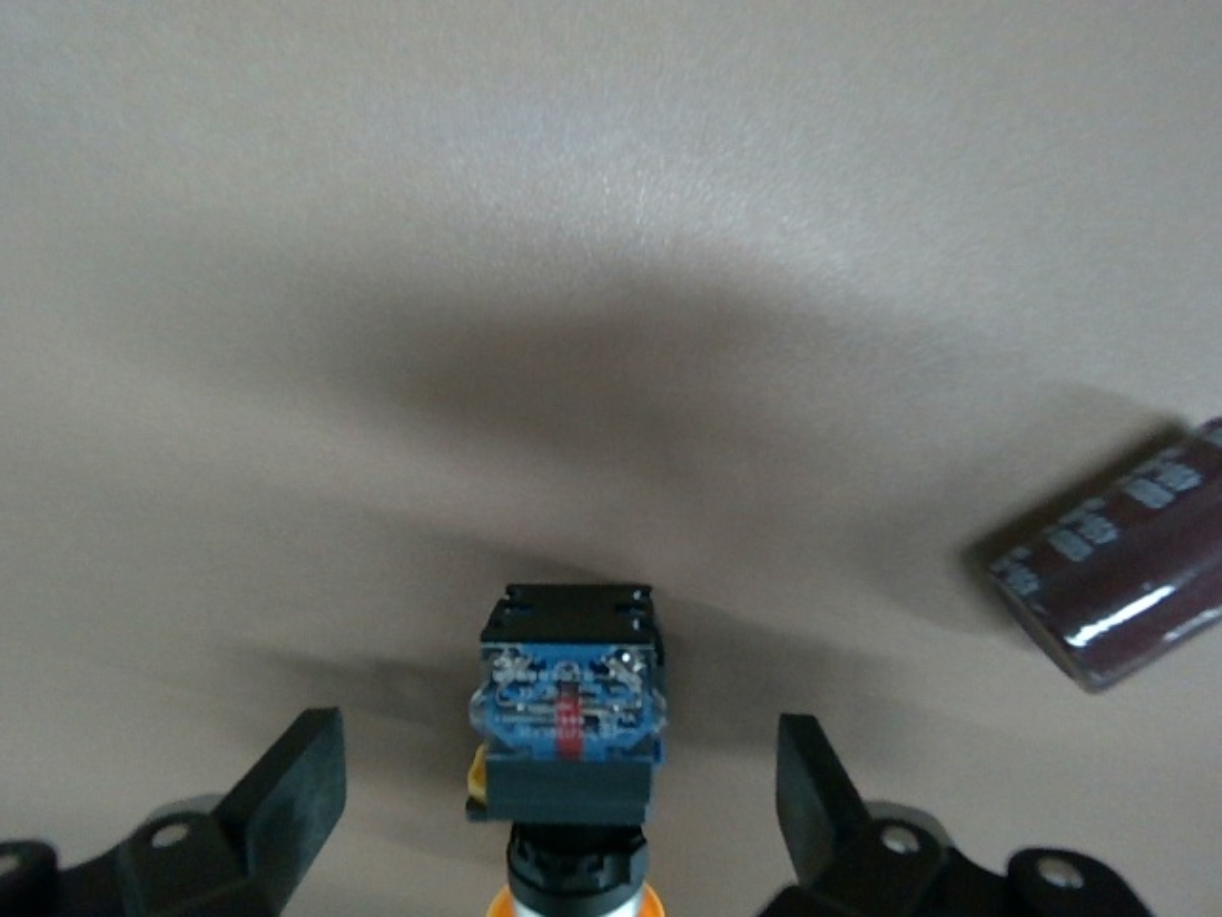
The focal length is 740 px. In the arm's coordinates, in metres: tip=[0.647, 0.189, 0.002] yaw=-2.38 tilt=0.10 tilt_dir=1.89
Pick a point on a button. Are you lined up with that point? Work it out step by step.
Button: pixel (568, 717)
Spot straight below the gripper: (567, 730)
Offset right in the picture ≈ 0.002 m
Offset up in the picture ≈ 0.017 m
Picture right, in the arm's axes = (cos(yaw), sin(yaw)) = (cos(-2.38), sin(-2.38)) = (-0.724, -0.690)
Picture up, in the arm's axes = (-sin(yaw), cos(yaw)) = (0.690, -0.724)
Move = offset right × picture right + offset up × picture up = 0.002 × (-0.724, -0.690) + 0.017 × (0.690, -0.724) = (0.010, -0.014) m
Goal = tip + move = (0.647, 0.189) + (0.010, -0.014) = (0.657, 0.175) m
Distance to move = √(0.010² + (-0.014)²) = 0.017 m
Lined up (within 0.02 m)? 0.017 < 0.02, so yes
